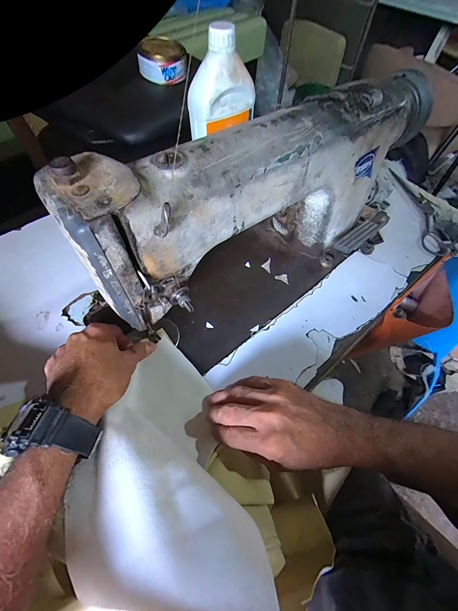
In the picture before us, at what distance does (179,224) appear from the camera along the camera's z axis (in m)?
0.205

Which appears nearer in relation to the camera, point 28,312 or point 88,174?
point 88,174

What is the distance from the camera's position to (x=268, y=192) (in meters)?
0.251

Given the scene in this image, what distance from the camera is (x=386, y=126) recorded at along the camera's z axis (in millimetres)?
315

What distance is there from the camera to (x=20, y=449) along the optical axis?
20.2 cm

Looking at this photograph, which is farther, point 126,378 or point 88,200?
point 126,378

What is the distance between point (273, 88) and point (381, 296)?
2.053 metres

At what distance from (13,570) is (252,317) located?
1.063 feet

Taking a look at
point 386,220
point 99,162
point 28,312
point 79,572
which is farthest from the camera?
point 386,220

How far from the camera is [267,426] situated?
25.1 centimetres

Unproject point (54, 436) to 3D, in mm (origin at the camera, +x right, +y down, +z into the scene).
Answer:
(-138, 103, 208)

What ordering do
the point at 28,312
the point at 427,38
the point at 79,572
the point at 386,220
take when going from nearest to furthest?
the point at 79,572 < the point at 28,312 < the point at 386,220 < the point at 427,38

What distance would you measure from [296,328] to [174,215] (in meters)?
0.257

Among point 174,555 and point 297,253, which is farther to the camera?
point 297,253

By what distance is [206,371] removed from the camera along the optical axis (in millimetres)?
351

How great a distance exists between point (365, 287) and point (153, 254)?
35.0 cm

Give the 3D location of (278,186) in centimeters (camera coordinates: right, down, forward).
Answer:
(4.8, -11.5, 25.5)

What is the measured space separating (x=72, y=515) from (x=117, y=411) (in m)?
0.090

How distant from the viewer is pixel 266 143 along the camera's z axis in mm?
230

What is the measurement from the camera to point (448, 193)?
5.922 feet

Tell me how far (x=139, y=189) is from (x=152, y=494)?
0.237 meters

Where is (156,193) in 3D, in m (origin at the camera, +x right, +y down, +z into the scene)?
(-0.052, -0.080, 0.187)

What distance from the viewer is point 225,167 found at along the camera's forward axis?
0.212 meters
